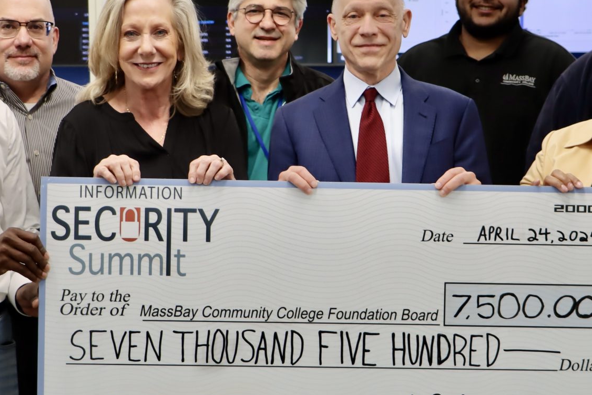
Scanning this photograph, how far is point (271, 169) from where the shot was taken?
7.52ft

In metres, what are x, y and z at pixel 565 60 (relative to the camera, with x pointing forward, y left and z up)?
(3.11, -0.86, 0.44)

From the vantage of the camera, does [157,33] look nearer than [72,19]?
Yes

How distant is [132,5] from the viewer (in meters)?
2.22

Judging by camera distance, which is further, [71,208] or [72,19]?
[72,19]

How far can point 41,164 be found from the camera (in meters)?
2.62

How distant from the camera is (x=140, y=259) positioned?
2.04 meters

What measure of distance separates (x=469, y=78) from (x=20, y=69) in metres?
1.34

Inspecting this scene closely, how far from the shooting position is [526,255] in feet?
6.61

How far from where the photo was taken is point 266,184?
6.60ft

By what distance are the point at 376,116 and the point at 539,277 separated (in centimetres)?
53

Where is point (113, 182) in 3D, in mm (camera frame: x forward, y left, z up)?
(2015, 368, 30)

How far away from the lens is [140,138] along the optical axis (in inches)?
87.5

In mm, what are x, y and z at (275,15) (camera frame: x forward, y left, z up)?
(2704, 56, 496)

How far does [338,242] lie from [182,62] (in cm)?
60

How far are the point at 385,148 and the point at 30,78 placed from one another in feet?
3.44

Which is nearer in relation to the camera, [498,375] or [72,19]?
[498,375]

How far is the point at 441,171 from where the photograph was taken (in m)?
2.23

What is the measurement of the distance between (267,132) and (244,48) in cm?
25

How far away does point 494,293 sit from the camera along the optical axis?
2.03 m

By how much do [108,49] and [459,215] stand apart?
2.87 ft
